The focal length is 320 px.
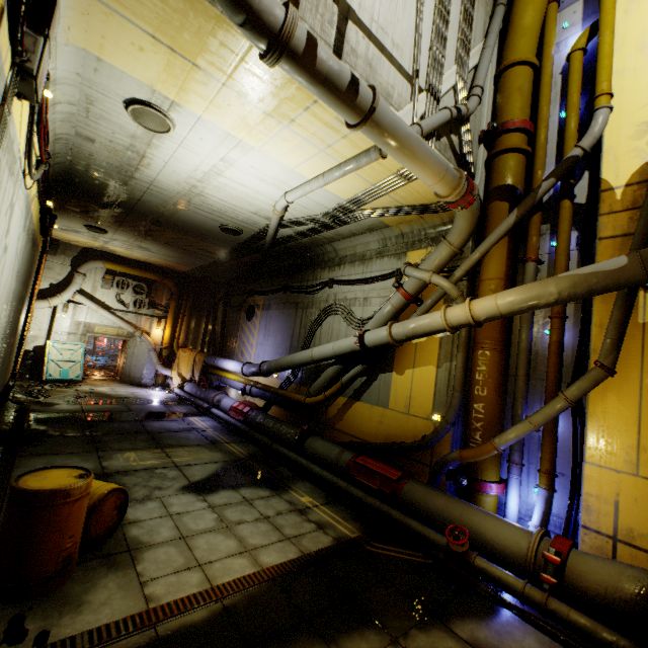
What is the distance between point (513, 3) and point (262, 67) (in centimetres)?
720

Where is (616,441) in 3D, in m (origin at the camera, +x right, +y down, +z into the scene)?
(4.85, 1.96, 5.38)

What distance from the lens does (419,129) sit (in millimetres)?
5695

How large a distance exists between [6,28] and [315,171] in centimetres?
513

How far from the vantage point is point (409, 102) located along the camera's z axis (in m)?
6.12

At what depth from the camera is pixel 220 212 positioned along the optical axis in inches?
401

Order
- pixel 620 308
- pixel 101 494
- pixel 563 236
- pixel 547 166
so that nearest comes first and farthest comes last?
pixel 101 494 → pixel 620 308 → pixel 563 236 → pixel 547 166

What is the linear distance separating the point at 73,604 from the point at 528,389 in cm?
779

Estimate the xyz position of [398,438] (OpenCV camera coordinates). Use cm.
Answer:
(196, 302, 852)

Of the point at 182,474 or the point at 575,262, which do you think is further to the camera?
the point at 182,474

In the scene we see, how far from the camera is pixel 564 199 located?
6.59 metres

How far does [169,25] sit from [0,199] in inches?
123

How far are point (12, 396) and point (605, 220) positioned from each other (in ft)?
58.2

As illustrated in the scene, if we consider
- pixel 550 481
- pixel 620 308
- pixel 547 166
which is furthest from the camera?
pixel 547 166

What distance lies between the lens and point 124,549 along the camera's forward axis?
15.3 feet

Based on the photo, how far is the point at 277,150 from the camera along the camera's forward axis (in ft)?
21.8

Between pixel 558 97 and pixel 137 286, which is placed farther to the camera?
pixel 137 286

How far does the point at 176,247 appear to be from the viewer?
15000 mm

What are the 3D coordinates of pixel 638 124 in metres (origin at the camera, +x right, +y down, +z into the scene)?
(5.70, -3.63, 5.88)

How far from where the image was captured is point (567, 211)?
6535 millimetres

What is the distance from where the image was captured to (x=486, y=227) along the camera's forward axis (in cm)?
750

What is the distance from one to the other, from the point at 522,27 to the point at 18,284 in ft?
43.4

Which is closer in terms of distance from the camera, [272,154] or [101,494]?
[101,494]
